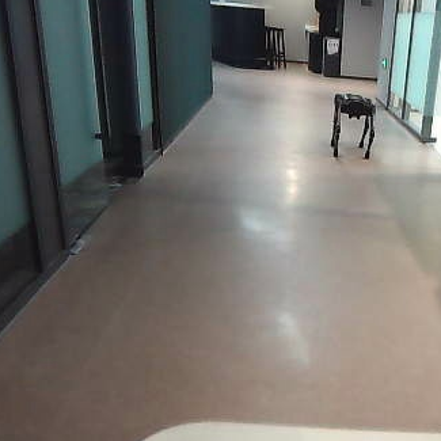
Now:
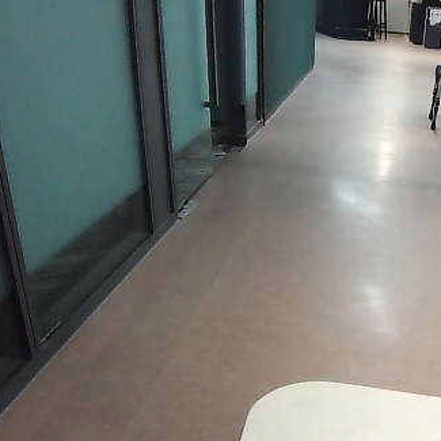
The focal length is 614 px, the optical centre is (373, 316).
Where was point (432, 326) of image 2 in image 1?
[342, 351]
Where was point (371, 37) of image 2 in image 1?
[270, 66]
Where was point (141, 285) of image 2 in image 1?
[31, 327]
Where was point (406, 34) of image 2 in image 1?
[305, 63]
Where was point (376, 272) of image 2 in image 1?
[284, 299]
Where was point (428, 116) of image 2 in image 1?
[330, 143]
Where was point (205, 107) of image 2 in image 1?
[96, 139]
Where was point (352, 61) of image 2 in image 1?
[252, 90]
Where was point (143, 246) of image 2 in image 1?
[32, 285]
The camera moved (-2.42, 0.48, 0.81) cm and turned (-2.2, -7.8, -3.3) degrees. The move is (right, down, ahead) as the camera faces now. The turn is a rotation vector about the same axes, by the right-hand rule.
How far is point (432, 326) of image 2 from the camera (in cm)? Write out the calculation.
In image 1: (342, 351)
Lens distortion: small
With the camera's turn undone = (342, 351) rotated by (2.2, 7.8, 3.3) degrees = (424, 328)
Parallax in x = 424 - 432 = -8 px, too small to triangulate
Depth: about 192.8 cm
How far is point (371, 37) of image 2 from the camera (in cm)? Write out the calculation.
In image 1: (270, 66)
Lens distortion: small
With the camera's turn undone = (270, 66) rotated by (2.2, 7.8, 3.3) degrees = (369, 38)
Parallax in x = 369 - 371 = -2 px, too small to triangulate
Depth: about 722.2 cm
